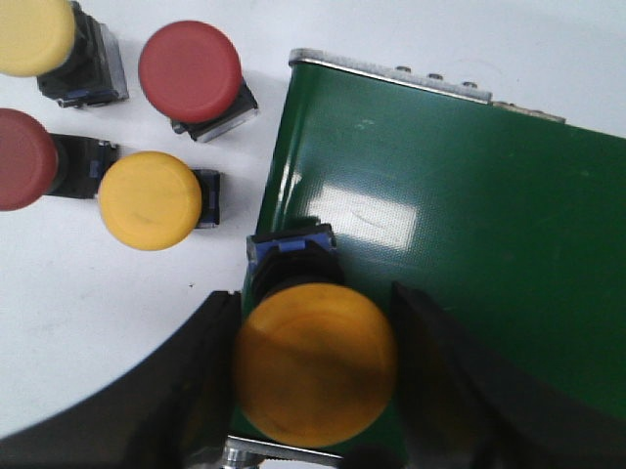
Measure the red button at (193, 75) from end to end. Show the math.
True size ≈ 3.7 cm
Endpoints: (153, 35), (226, 108)
Size in the image = √((226 - 153)² + (108 - 35)²) = 103 px
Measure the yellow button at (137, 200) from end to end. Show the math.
True size ≈ 3.7 cm
Endpoints: (99, 200), (201, 200)
Size in the image = 201 - 99 = 102 px
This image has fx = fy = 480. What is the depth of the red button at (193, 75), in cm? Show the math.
Distance from the camera = focal length · true size / size in the image = 480 · 3.7 / 103 = 17.2 cm
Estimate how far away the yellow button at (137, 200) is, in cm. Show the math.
Distance from the camera = focal length · true size / size in the image = 480 · 3.7 / 102 = 17.4 cm
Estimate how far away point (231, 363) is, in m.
0.091
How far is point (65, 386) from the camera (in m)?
0.258
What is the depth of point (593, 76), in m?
0.267
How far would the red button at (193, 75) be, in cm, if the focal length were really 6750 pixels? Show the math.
Distance from the camera = focal length · true size / size in the image = 6750 · 3.7 / 103 = 242.5 cm
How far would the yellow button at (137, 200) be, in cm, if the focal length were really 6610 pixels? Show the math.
Distance from the camera = focal length · true size / size in the image = 6610 · 3.7 / 102 = 239.8 cm
